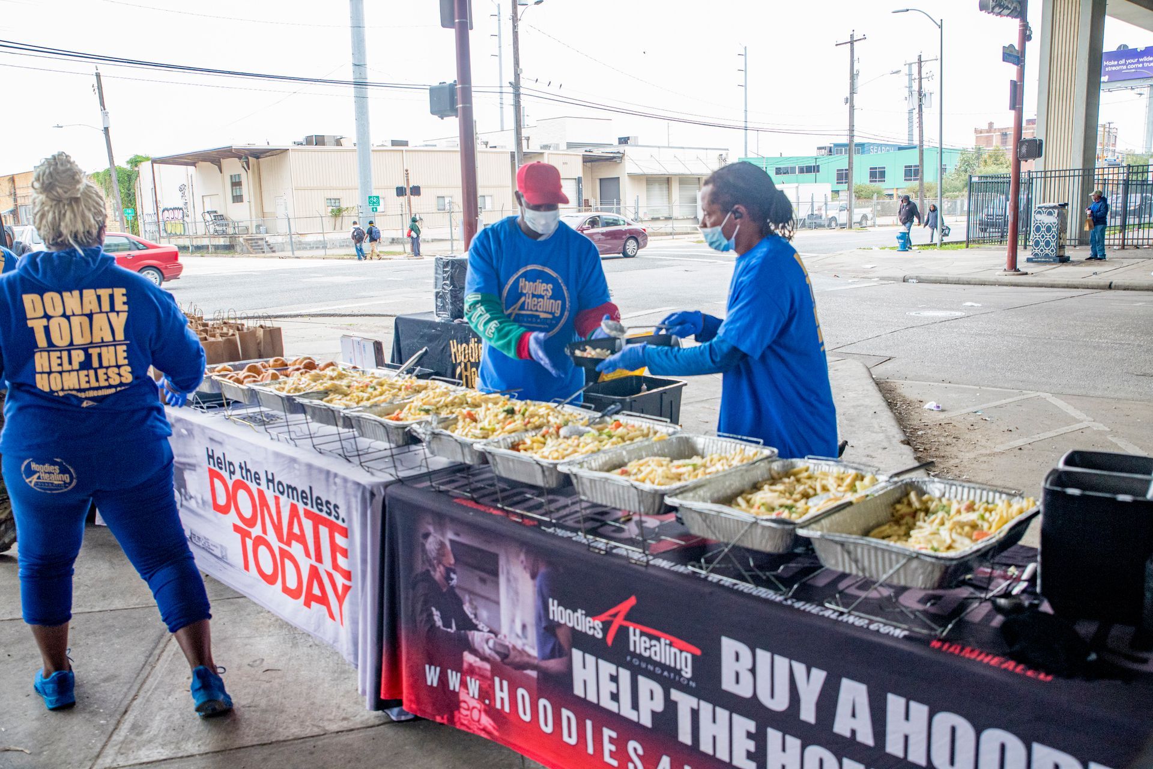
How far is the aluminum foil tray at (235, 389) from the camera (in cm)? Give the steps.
Edge pixels: (213, 374), (258, 403)
Actual span: about 25.7 cm
Apparent span = sqrt((258 - 213)^2 + (403 - 374)^2) = 54 px
Focal length: about 870 px
Depth = focal length * actual span / apparent span = 870 * 25.7 / 54 = 414.1 cm
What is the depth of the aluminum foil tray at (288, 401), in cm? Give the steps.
Edge pixels: (252, 388), (325, 394)
Actual span: about 32.0 cm
Apparent span = sqrt((325 - 252)^2 + (394 - 388)^2) = 73 px
Depth = focal length * actual span / apparent span = 870 * 32.0 / 73 = 381.4 cm
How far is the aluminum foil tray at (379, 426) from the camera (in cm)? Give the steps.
Edge pixels: (344, 410), (412, 401)
Actual span: about 25.6 cm
Apparent span = sqrt((412 - 344)^2 + (410 - 401)^2) = 69 px
Depth = focal length * actual span / apparent span = 870 * 25.6 / 69 = 322.8 cm
